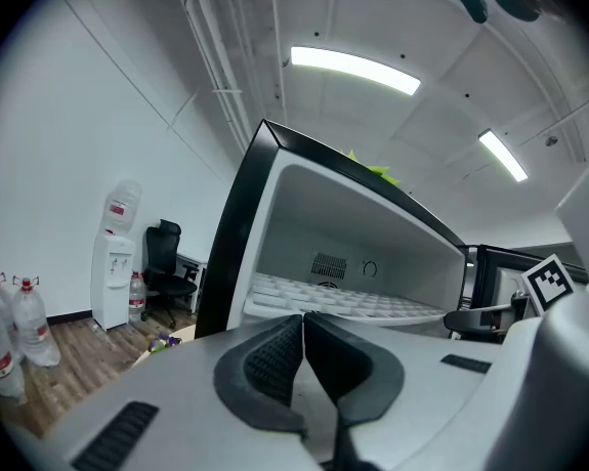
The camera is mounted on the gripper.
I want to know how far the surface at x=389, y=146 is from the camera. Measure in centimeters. roughly 270.0 cm
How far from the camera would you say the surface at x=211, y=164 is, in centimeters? roughly 221.5 cm
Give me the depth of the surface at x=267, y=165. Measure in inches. roughly 4.3 in
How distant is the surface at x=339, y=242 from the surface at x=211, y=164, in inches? roughly 103.0 in
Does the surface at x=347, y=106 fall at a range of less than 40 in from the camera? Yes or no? no
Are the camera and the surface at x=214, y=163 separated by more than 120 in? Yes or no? no
